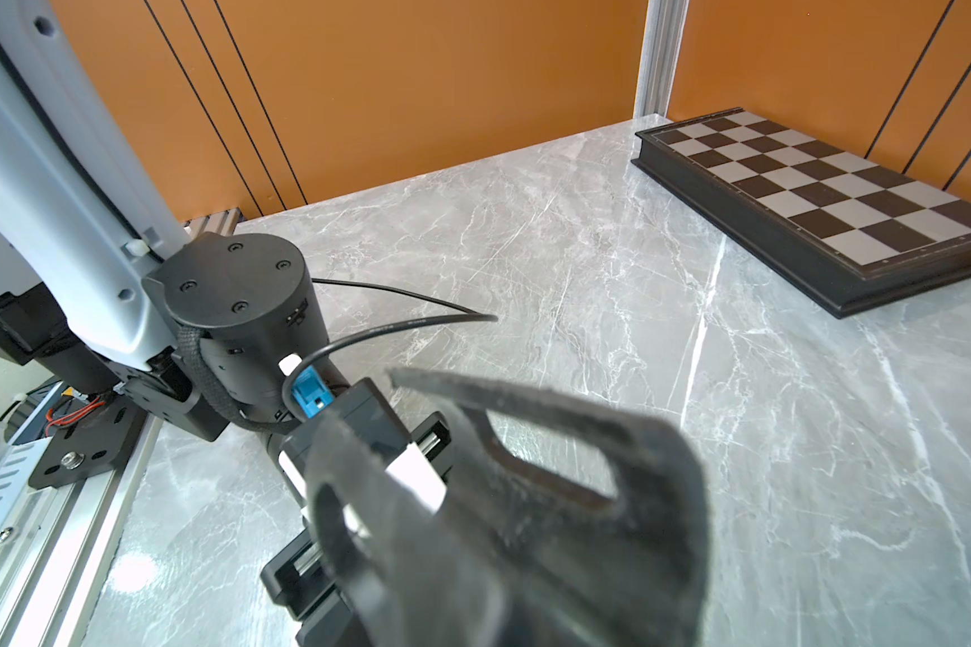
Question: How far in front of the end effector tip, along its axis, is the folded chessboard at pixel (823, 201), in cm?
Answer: 29.8 cm.

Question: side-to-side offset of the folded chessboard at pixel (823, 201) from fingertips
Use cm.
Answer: Right 32.4 cm.

